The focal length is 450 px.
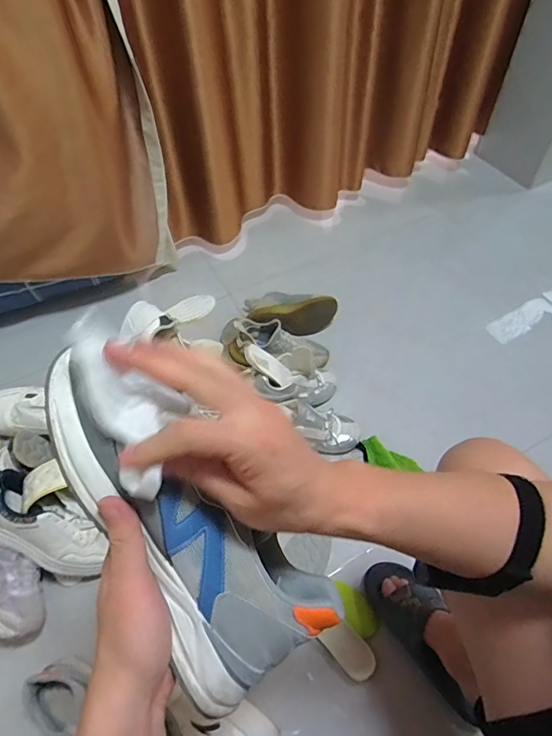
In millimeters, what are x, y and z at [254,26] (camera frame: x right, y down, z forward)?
(-52, -848, 1147)

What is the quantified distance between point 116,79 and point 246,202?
0.593m

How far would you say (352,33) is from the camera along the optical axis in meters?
1.203

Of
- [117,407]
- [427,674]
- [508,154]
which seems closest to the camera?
[117,407]

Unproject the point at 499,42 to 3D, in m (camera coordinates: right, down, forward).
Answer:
(0.720, -1.045, 1.457)

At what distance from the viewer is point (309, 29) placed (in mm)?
1212

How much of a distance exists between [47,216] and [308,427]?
0.758 meters

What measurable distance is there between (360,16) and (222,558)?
1368 millimetres

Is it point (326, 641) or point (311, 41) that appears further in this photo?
point (311, 41)

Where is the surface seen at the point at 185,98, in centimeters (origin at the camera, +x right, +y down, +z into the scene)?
(-21.9, -65.7, 113.1)

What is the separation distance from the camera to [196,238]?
58.11 inches

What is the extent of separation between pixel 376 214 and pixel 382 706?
143.7cm

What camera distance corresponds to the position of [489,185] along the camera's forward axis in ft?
5.785

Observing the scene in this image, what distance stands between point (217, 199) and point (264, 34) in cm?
42.9

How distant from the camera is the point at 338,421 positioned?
1.061 metres

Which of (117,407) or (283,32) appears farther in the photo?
(283,32)

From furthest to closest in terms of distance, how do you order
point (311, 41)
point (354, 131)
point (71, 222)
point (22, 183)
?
point (354, 131), point (311, 41), point (71, 222), point (22, 183)

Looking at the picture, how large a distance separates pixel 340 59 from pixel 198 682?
1.383m

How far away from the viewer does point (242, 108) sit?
127.1 centimetres

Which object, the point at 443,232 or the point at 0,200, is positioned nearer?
the point at 0,200

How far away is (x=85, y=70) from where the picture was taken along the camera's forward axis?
2.892 feet

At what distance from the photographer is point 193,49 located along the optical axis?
103.1cm

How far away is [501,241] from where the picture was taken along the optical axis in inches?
61.06
